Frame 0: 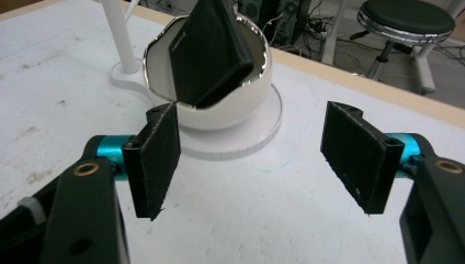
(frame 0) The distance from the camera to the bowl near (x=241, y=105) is 228 millimetres.
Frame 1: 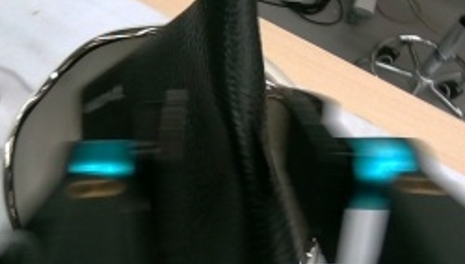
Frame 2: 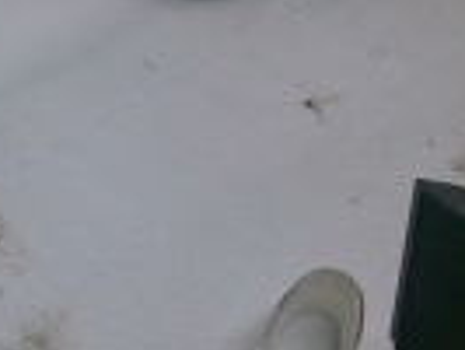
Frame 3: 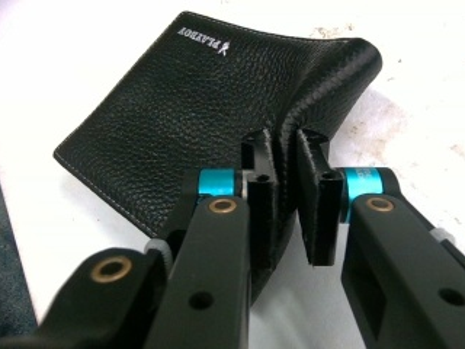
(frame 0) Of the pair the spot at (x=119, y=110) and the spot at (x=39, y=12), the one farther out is the spot at (x=39, y=12).
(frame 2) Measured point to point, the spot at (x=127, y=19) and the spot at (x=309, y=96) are 77 millimetres apart.
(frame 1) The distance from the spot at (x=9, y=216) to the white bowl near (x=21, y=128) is 35 millimetres.
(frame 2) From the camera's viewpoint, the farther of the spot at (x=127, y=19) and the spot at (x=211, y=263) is the spot at (x=127, y=19).
